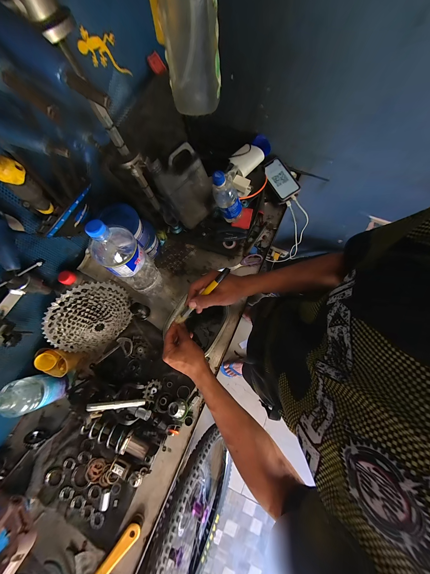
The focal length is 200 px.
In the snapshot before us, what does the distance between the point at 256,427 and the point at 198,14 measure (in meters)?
0.558

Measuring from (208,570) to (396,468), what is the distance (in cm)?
165.3

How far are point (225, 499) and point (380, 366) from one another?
1.482 meters

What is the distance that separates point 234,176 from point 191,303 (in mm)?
446

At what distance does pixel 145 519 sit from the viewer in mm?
460

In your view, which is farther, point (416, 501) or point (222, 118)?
point (222, 118)

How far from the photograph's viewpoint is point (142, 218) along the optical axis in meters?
0.568

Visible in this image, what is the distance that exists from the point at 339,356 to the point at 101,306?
0.496 m

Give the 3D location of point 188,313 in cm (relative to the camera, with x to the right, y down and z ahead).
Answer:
(-5.9, 5.9, 42.9)

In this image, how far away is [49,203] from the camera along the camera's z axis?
1.063 feet

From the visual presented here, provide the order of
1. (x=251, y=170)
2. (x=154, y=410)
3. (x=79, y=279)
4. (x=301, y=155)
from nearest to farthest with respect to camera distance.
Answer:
(x=79, y=279)
(x=154, y=410)
(x=251, y=170)
(x=301, y=155)

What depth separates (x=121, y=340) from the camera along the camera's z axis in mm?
561

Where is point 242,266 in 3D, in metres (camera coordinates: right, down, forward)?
(0.090, -0.065, 0.634)

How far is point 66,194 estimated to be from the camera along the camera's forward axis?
1.110 ft

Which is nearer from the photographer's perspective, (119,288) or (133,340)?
(119,288)

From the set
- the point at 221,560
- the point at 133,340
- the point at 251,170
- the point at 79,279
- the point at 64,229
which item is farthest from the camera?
the point at 221,560

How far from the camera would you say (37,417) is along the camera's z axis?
519 mm

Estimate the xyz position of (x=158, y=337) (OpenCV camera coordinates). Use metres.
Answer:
(-0.166, 0.148, 0.574)

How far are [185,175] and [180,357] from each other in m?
0.438

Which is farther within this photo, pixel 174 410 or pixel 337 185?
pixel 337 185

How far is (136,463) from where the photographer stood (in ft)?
1.532

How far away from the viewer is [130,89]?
44.0 centimetres

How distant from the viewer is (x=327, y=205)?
786 mm
